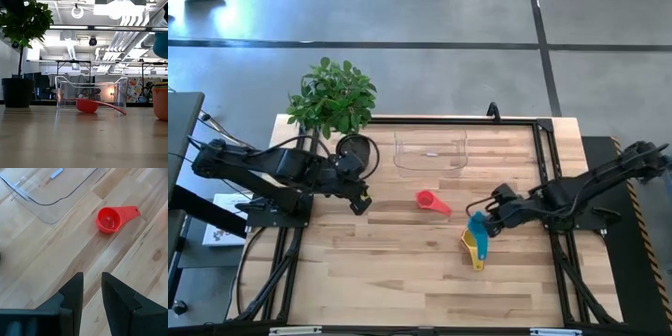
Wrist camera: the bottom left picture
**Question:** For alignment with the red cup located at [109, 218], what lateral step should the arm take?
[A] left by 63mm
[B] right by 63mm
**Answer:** B

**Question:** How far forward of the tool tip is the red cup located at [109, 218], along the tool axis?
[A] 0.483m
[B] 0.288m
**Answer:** B

